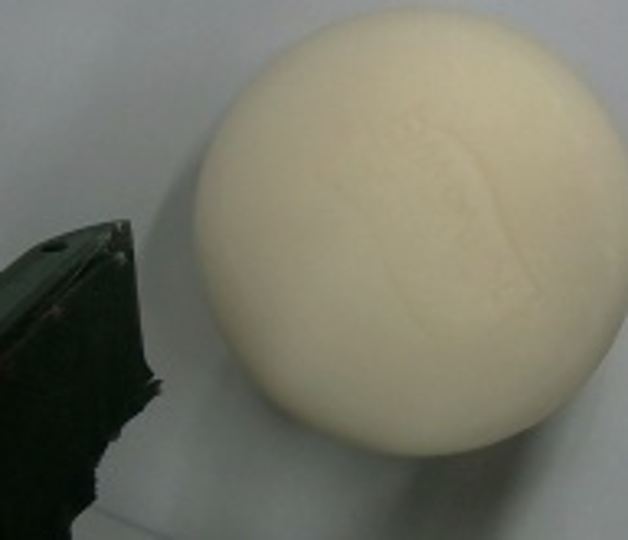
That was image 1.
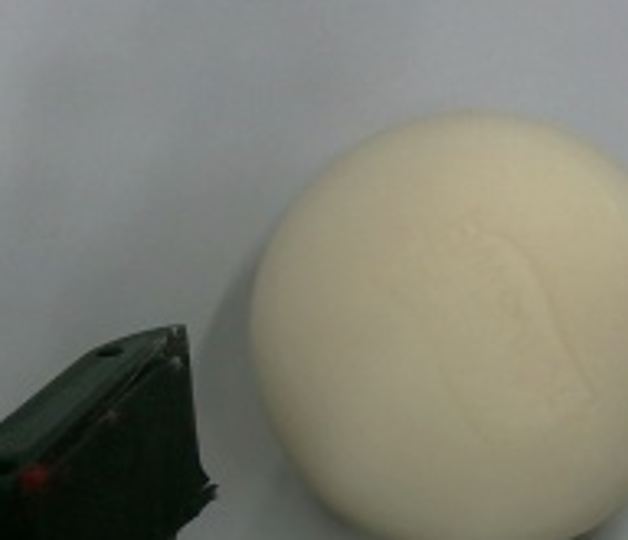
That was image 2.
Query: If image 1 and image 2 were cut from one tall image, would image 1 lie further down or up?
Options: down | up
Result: down
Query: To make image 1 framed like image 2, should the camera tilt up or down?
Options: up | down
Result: up
